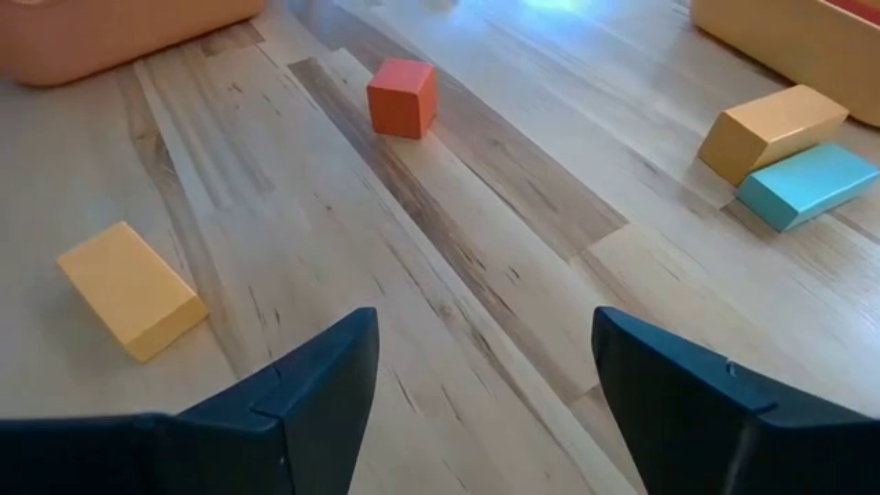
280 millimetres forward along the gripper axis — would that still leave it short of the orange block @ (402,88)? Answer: nope
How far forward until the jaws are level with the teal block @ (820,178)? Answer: Something like 11.7 centimetres.
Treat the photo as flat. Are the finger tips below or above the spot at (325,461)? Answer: In the photo, the finger tips are above the spot at (325,461).
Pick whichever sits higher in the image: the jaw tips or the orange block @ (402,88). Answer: In the image, the orange block @ (402,88) appears higher than the jaw tips.
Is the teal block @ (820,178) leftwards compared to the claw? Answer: nope
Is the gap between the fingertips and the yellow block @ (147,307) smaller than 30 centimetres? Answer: yep
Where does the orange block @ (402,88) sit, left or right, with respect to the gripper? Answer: Left, as far as I can tell.
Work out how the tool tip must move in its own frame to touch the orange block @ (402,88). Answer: The fingertips will meet the orange block @ (402,88) after a gripper-frame move of 3.5 centimetres left, 5.2 centimetres up and 15.3 centimetres forward.
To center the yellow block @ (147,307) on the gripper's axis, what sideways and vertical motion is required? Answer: Move the gripper 12.4 centimetres left and 2.3 centimetres down.
